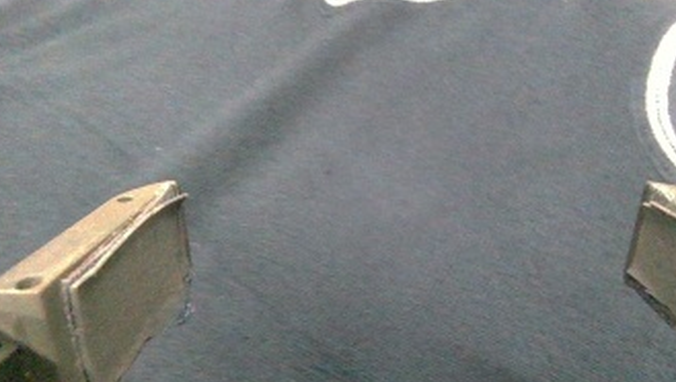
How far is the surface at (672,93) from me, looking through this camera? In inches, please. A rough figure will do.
8 inches
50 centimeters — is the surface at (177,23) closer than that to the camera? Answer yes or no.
Yes
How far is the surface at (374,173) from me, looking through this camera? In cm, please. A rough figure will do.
17 centimeters
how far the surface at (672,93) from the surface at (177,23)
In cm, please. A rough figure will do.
28 centimeters
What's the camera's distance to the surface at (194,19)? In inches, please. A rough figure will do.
11 inches
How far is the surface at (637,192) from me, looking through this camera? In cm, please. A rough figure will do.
16 centimeters
